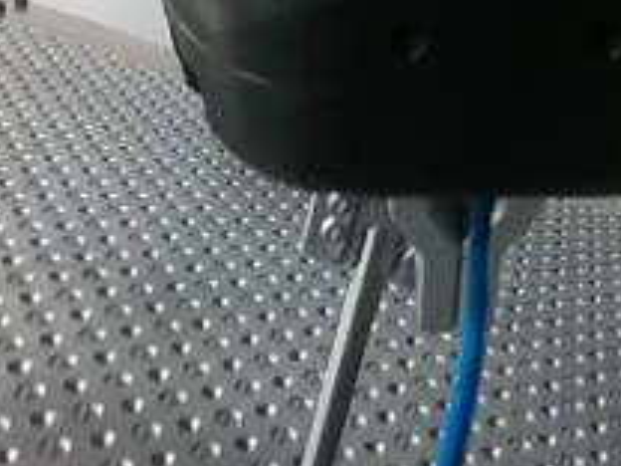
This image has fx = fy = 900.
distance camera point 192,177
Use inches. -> Roughly 19.1 in
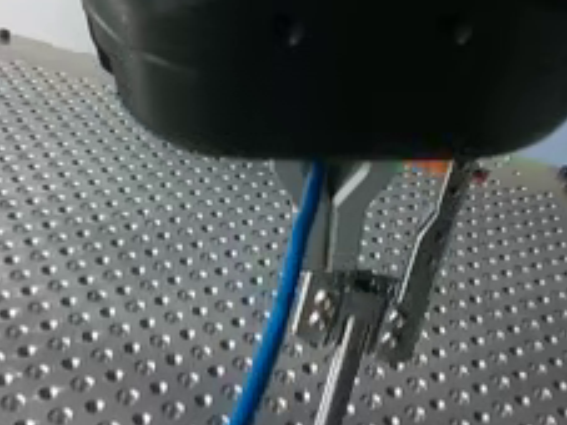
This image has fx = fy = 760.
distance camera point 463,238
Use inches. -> Roughly 19.6 in
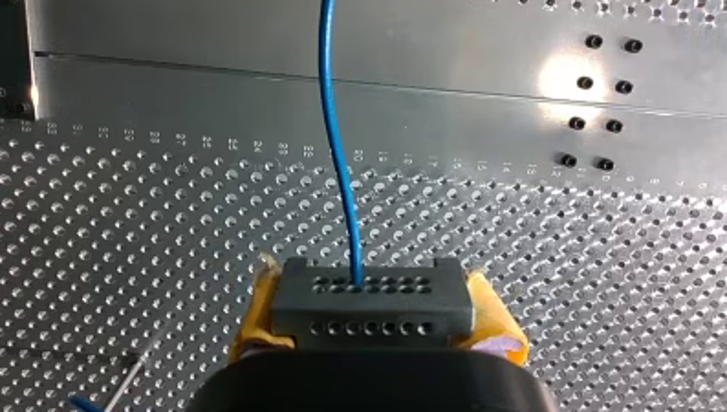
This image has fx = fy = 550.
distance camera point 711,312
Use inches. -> Roughly 19.0 in
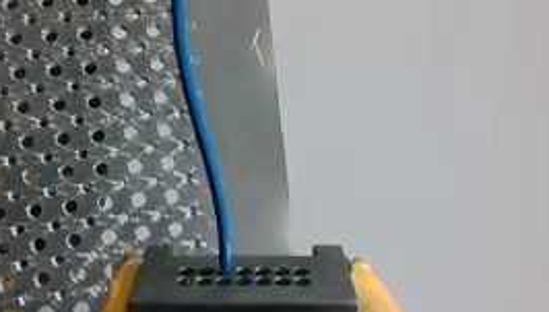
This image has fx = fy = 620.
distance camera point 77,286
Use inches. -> Roughly 13.9 in
